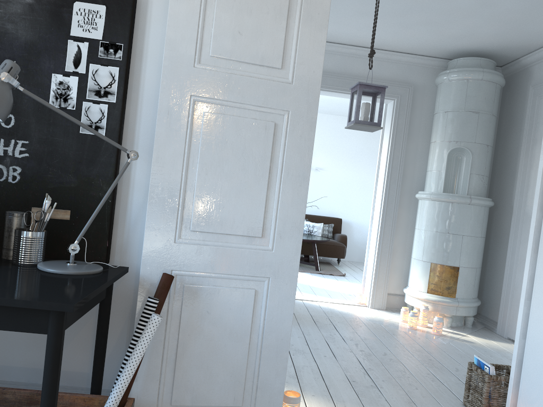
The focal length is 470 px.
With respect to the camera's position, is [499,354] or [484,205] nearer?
[499,354]

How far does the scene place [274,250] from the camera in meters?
2.02

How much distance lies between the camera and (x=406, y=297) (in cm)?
501

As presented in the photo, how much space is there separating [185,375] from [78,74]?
1.34 meters

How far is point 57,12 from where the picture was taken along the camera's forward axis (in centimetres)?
195

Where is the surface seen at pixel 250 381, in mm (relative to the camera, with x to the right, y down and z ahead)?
(-93, 736, 2044)

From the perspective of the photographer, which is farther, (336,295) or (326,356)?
(336,295)

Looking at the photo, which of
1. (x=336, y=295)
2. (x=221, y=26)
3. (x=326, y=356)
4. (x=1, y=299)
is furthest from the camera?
(x=336, y=295)

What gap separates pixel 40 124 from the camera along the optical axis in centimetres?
197

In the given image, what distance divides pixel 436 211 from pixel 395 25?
1.84m

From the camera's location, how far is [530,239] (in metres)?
2.51

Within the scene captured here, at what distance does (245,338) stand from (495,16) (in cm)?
349

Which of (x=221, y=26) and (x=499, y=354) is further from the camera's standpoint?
(x=499, y=354)

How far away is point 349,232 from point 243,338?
7435 mm

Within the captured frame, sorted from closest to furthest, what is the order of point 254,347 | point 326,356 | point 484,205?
point 254,347 < point 326,356 < point 484,205

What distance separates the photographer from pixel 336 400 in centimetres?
269

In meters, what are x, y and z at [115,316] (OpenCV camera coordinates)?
(-0.69, 0.46, 2.08)

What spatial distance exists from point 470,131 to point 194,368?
12.6ft

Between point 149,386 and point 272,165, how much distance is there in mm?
1052

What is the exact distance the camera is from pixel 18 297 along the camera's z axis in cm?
131

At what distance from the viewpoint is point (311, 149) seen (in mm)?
2032

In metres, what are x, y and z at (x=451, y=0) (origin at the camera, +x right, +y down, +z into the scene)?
(1.42, -1.67, 3.71)

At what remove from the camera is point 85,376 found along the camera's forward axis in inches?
82.0
